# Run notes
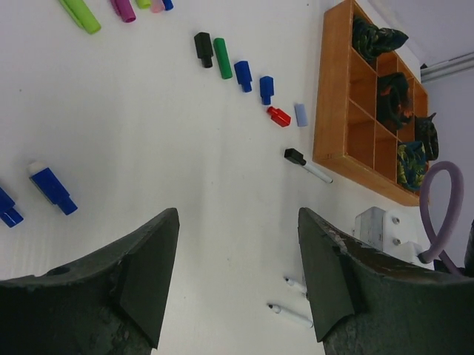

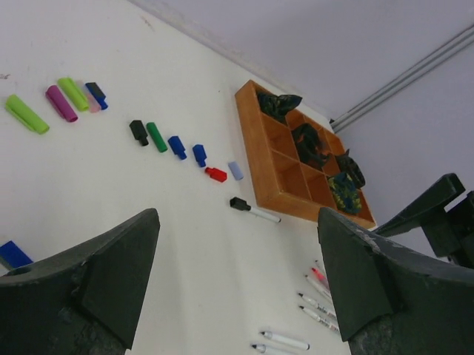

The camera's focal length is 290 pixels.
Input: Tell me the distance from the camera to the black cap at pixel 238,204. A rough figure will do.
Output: 16 inches.
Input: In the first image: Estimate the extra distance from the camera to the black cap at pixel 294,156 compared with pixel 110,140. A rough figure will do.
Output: 5 inches.
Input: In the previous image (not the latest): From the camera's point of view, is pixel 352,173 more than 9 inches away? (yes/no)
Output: Yes.
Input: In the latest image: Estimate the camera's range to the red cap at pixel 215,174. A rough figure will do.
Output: 16 inches.
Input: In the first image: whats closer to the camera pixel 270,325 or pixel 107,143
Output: Pixel 107,143.
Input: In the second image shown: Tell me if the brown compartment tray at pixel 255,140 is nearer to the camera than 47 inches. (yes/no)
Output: Yes.
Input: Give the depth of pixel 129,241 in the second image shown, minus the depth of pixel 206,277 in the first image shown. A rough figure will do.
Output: -7 inches.
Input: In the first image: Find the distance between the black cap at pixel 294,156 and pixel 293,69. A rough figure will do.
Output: 5 inches.
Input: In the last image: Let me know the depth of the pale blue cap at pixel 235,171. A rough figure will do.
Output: 18 inches.
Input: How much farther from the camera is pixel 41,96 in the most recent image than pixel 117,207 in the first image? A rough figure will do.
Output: 3 inches.
